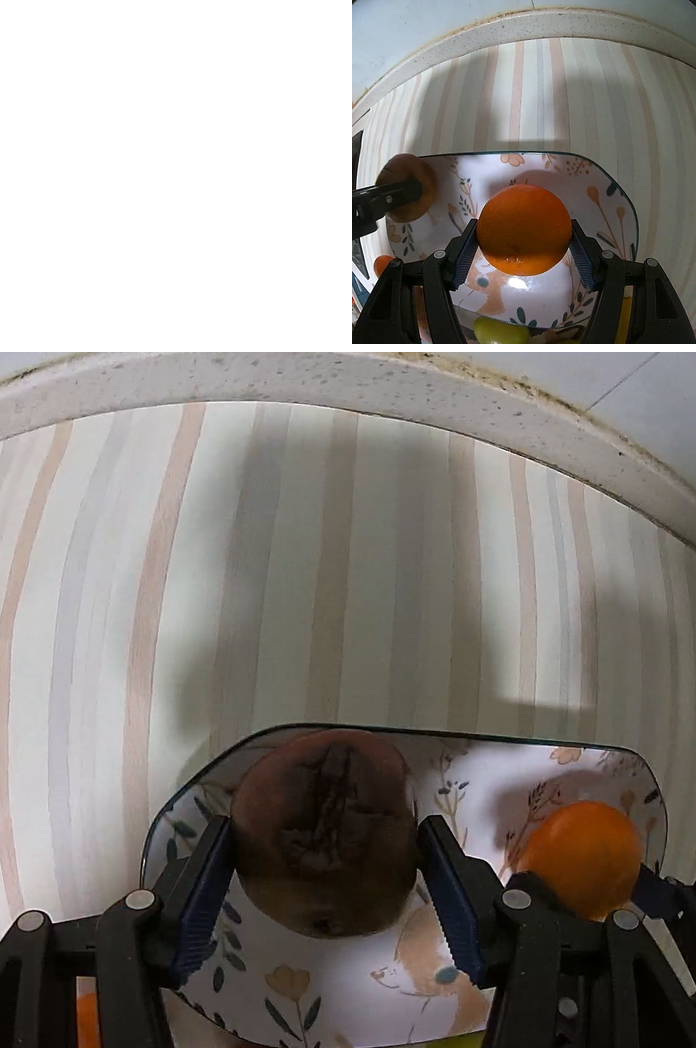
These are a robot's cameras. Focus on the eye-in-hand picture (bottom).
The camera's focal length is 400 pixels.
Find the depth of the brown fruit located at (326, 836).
9.4 cm
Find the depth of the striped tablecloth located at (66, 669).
14.3 cm
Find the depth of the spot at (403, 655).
16.9 cm
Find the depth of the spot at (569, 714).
18.5 cm
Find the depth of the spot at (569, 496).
18.9 cm
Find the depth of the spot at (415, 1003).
15.5 cm
